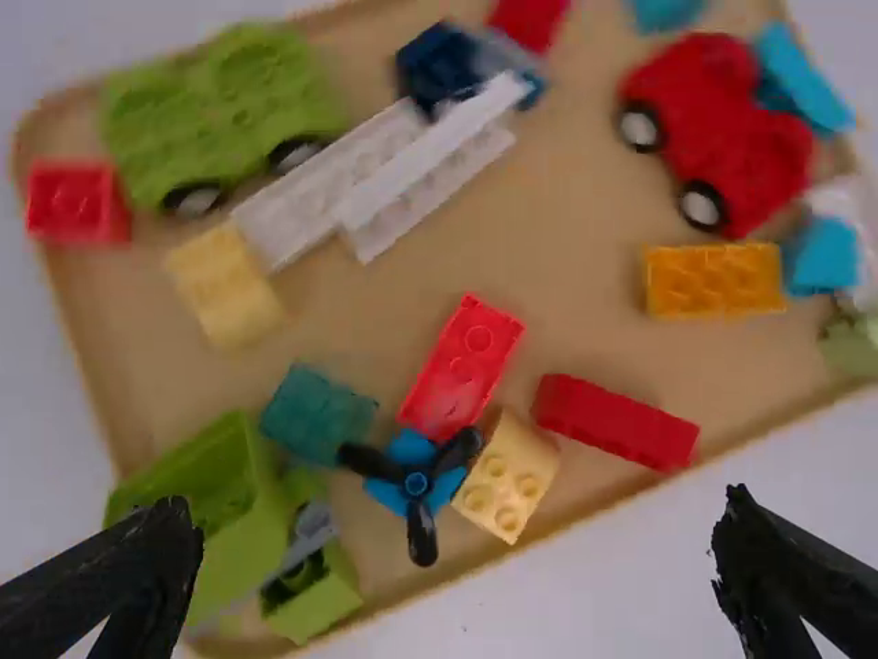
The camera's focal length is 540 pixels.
In 3D, how far are the fingertips from the pale yellow block at (498, 497) in cm?
13.5 centimeters

How far is the red block at (571, 405) beyond where the jaws currently end, along the gripper axis in cm?
11.8 centimeters

In the left-right direction, how far is the red block at (571, 405) from the fingers in cm?
right: 5.0 centimeters

